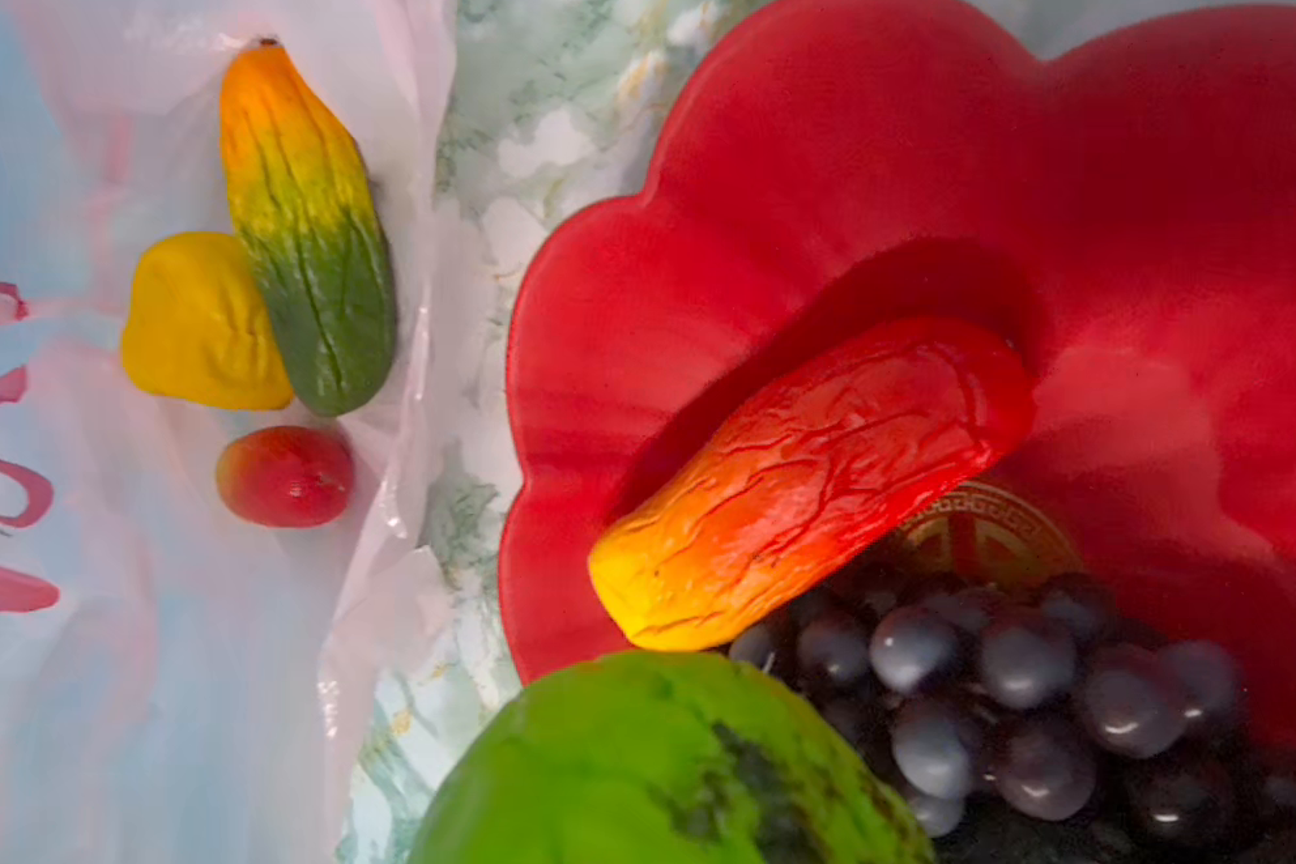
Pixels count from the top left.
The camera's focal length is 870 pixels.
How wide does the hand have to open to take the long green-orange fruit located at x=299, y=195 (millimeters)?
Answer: ~50 millimeters
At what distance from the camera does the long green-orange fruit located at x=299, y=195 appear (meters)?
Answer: ~0.324 meters
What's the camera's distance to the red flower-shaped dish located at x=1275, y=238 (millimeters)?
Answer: ~137 millimeters
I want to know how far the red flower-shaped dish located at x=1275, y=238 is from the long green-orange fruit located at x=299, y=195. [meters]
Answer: ~0.298 meters
